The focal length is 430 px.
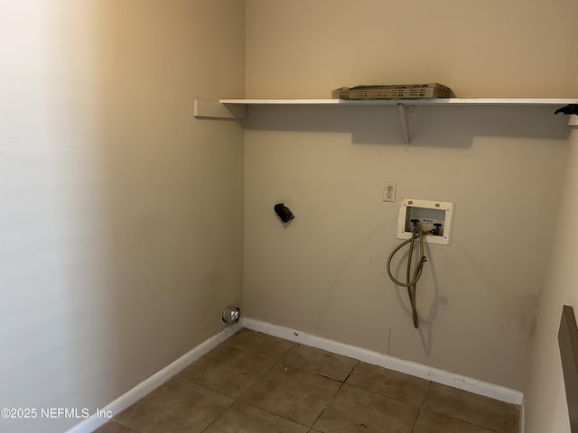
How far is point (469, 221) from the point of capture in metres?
2.19

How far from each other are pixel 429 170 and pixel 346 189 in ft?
1.52

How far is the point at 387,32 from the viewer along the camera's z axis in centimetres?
221

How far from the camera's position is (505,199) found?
2.09 metres

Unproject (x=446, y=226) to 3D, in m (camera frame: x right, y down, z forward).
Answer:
(0.82, 0.05, 2.24)

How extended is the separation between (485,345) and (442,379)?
32cm

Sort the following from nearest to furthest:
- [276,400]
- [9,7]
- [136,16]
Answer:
[9,7] < [136,16] < [276,400]

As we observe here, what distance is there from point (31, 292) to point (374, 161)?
171cm

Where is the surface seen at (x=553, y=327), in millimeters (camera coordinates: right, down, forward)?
(936, 395, 1529)

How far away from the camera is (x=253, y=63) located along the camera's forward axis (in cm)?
260

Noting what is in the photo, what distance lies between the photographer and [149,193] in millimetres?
2062

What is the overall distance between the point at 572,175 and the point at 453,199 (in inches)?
23.4

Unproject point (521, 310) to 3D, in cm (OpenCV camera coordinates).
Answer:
(116, 47, 215)

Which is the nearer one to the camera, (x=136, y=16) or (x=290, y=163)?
(x=136, y=16)

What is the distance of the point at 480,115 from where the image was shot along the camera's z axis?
6.84ft

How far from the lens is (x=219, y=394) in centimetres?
224

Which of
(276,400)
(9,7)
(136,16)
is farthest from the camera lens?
(276,400)

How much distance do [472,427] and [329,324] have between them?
0.94 meters

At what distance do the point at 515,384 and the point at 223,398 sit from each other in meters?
1.50

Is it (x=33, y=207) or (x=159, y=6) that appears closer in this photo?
(x=33, y=207)

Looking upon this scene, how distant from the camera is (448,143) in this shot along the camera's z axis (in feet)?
7.13

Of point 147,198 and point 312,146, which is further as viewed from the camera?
point 312,146

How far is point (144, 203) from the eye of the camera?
204 centimetres
